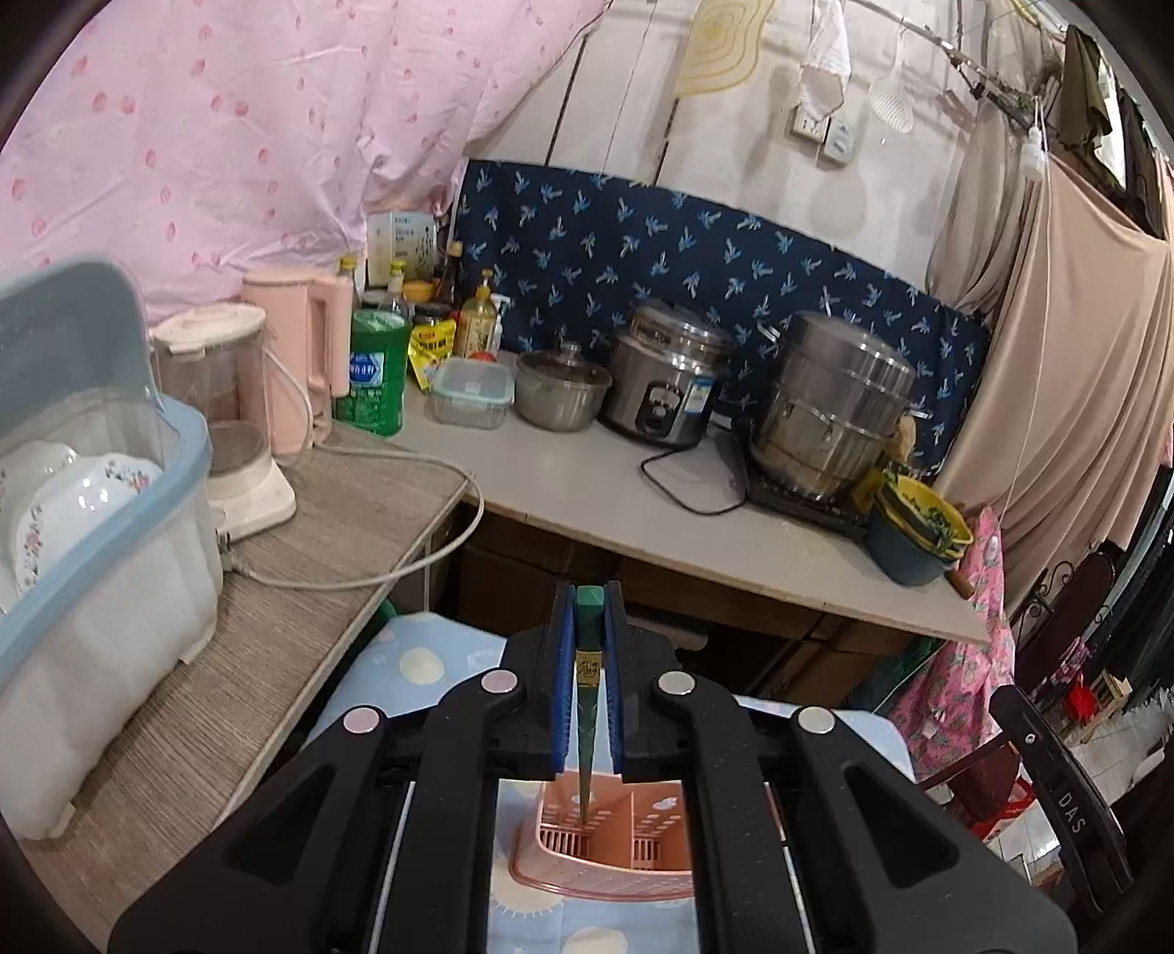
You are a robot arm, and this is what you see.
Claim one: the pink kettle @ [301, 360] sits left of the steamer @ [837, 404]. Claim two: the pink kettle @ [301, 360] sits right of the steamer @ [837, 404]. Which claim is true, the second claim or the first claim? the first claim
If a cover slid in from the right edge of the image, would the blender @ [235, 441] be hidden before or after the steamer @ [837, 404]? after
Suppose a pointer is wrongly resting on the rice cooker @ [665, 382] instead of the pink kettle @ [301, 360]. To fix it, should it slide right or left in the picture? left
